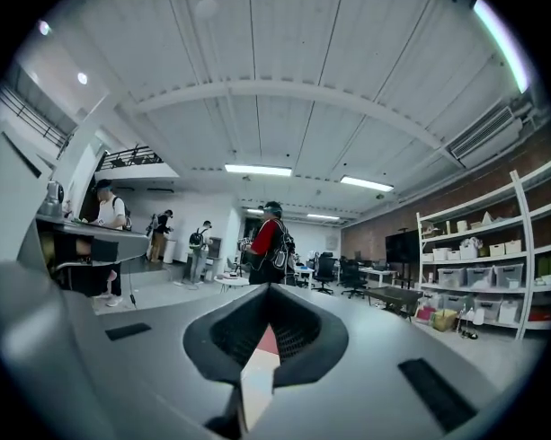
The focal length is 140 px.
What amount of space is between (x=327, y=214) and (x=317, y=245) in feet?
3.96

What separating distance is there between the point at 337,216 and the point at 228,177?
12.562 feet

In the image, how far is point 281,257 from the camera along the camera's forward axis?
1261 mm

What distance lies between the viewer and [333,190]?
347.5 cm

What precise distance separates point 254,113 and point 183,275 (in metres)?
4.05

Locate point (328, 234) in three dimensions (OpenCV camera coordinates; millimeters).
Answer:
(2034, 570, 5003)

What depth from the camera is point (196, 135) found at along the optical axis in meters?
1.94

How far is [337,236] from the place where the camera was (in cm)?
501.5

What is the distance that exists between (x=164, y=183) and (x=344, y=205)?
623.7 cm

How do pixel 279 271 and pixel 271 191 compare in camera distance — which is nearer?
pixel 279 271

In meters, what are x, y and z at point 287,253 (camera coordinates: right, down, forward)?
(0.115, 0.332, 1.309)

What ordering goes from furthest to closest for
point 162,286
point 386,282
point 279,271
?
point 386,282 > point 162,286 > point 279,271

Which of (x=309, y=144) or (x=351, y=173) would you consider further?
(x=351, y=173)

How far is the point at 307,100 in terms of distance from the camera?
1.32 metres

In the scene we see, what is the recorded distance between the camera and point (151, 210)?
377.6cm

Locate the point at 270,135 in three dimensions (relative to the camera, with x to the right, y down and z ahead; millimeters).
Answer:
(-80, -1362, 1958)

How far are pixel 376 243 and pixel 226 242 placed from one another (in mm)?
4691

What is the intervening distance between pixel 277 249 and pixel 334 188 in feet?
9.13

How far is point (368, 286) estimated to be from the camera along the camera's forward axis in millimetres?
3644

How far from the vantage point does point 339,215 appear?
4667 millimetres

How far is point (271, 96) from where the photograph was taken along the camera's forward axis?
1326 millimetres

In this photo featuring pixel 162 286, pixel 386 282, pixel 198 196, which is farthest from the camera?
pixel 198 196
